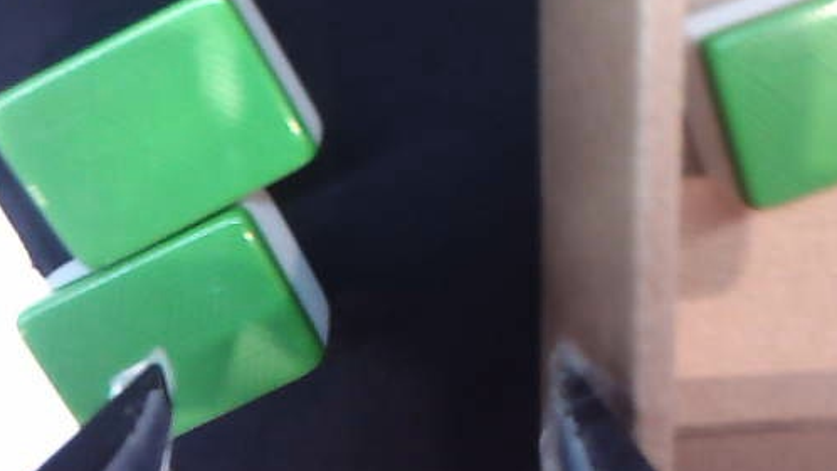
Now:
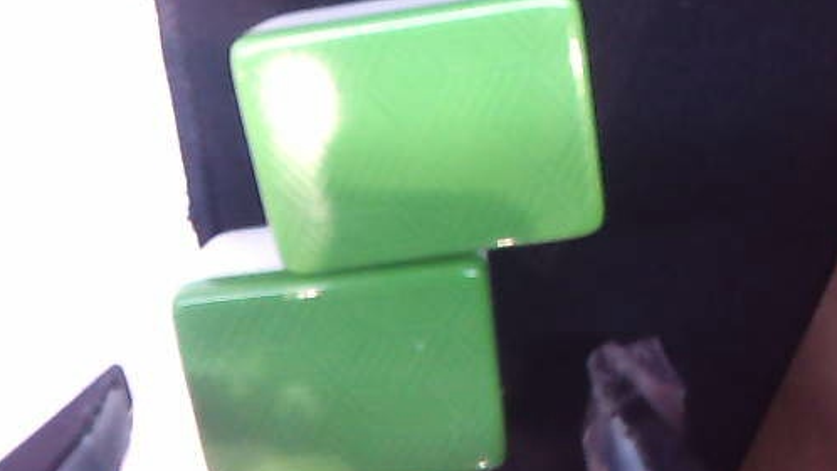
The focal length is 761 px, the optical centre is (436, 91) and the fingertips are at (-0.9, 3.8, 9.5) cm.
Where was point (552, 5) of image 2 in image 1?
[206, 4]
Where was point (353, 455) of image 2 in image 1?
[201, 396]
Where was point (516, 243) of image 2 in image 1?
[258, 187]
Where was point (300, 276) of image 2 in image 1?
[103, 269]
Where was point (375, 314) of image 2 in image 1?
[171, 276]
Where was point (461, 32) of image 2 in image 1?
[143, 45]
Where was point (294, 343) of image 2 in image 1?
[118, 322]
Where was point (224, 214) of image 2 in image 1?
[58, 251]
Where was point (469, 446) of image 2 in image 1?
[288, 356]
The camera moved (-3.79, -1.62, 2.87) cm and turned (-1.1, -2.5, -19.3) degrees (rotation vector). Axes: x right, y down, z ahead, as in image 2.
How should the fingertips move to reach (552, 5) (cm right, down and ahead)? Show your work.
In image 1: (206, 4)
Lens distortion: small
With the camera's turn undone = (206, 4) rotated by (1.1, 2.5, 19.3) degrees = (284, -75)
Shift in x = 284 - 552 = -268 px
Pixels from centre = 284 - 436 = -152 px
Depth = (focal length * move right - pixels from centre * move ahead) / shift = (761 * (-3.79) - (-152) * 2.87) / (-268) = (-2884.19 - (-436.24)) / (-268) = -2447.95 / (-268) = 9.1 cm
Right of the camera = (x - centre x) * depth / focal length = (552 - 436) * 9.1 / 761 = 1.4 cm
Down from the camera = (y - centre y) * depth / focal length = (5 - 91) * 9.1 / 761 = -1.0 cm
Offset = (right, down, depth) - fingertips = (1.4, -1.0, 9.1) - (-0.9, 3.8, 9.5) = (2.3, -4.8, -0.4) cm
Is that point where the fingertips would close? no
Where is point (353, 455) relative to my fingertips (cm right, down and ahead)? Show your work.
In image 1: (201, 396)
Lens distortion: small
With the camera's turn undone = (201, 396) rotated by (1.1, 2.5, 19.3) degrees = (155, 288)
Shift in x = 155 - 353 = -198 px
Pixels from centre = 155 - 436 = -281 px
Depth = (focal length * move right - pixels from centre * move ahead) / shift = (761 * (-3.79) - (-281) * 2.87) / (-198) = (-2884.19 - (-806.47)) / (-198) = -2077.72 / (-198) = 10.5 cm
Right of the camera = (x - centre x) * depth / focal length = (353 - 436) * 10.5 / 761 = -1.1 cm
Down from the camera = (y - centre y) * depth / focal length = (455 - 91) * 10.5 / 761 = 5.0 cm
Offset = (right, down, depth) - fingertips = (-1.1, 5.0, 10.5) - (-0.9, 3.8, 9.5) = (-0.2, 1.2, 1.0) cm
Is that point where the fingertips would close? maybe
